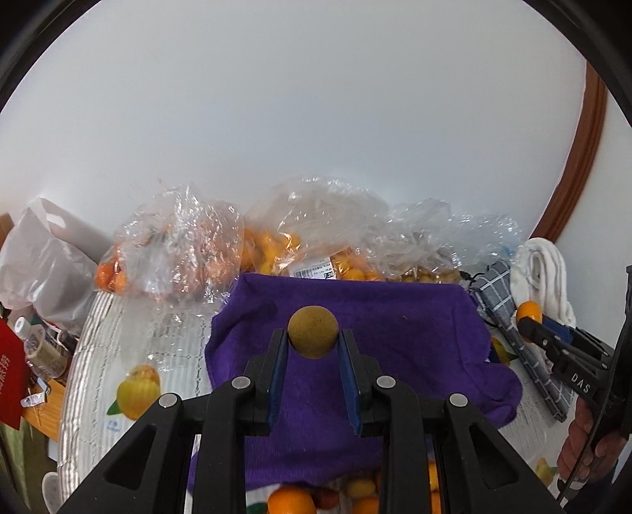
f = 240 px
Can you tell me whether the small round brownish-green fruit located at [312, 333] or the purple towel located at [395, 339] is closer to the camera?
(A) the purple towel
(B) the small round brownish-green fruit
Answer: B
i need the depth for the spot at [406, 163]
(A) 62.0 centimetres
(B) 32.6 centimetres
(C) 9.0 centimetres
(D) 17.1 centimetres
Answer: B
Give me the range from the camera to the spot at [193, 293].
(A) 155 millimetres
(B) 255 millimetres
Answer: B
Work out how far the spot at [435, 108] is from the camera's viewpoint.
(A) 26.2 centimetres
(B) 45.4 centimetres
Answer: A
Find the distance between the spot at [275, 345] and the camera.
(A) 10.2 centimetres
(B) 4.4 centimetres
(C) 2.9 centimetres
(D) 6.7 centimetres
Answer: A
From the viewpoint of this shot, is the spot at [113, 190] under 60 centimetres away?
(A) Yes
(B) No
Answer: A
